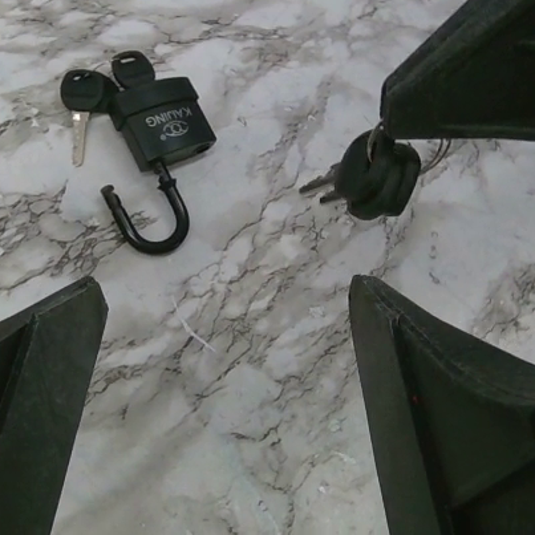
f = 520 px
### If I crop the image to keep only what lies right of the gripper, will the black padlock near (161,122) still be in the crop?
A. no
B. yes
A

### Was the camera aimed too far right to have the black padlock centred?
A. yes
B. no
A

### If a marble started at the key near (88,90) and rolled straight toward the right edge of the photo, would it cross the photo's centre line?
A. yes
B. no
A

